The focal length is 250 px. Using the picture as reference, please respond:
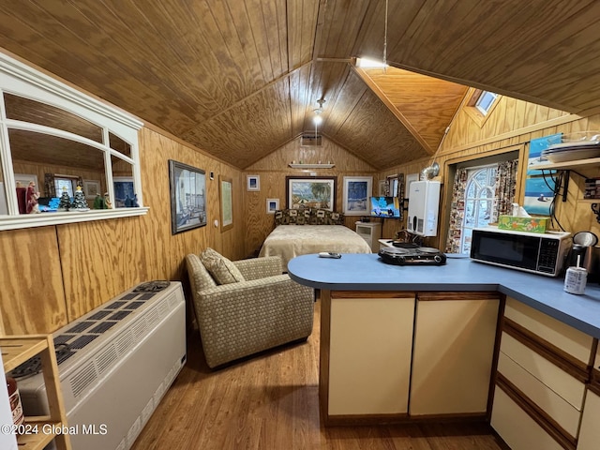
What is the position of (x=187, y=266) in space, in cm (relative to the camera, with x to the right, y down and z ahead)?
(-103, 38, 225)

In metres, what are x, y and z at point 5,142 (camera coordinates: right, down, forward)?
(-1.18, -0.33, 0.98)

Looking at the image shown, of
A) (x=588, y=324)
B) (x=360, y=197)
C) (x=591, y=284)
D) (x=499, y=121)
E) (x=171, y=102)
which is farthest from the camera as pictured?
(x=360, y=197)

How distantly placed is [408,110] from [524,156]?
1299 millimetres

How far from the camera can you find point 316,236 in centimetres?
388

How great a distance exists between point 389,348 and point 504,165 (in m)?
2.01

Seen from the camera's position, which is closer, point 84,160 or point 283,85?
point 84,160

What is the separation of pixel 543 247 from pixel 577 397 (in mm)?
817

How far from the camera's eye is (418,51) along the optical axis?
1.69m

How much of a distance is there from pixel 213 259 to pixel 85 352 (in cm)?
120

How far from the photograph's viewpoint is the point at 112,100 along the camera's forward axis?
155cm

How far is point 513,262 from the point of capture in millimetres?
1653

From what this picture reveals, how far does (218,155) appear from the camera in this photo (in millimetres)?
3676

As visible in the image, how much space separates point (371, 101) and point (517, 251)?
2193 mm

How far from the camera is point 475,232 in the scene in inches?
73.7

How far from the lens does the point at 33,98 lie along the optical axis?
1.09 meters

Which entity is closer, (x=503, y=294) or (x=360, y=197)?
(x=503, y=294)

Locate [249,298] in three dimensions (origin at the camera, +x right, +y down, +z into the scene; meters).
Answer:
(-0.42, 0.62, 2.07)

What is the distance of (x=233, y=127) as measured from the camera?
3.00 metres

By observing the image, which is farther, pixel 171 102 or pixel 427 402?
pixel 171 102

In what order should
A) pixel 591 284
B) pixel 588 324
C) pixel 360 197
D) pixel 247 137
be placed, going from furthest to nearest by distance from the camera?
1. pixel 360 197
2. pixel 247 137
3. pixel 591 284
4. pixel 588 324

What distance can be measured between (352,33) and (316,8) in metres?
0.39

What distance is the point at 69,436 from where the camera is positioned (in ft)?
3.15
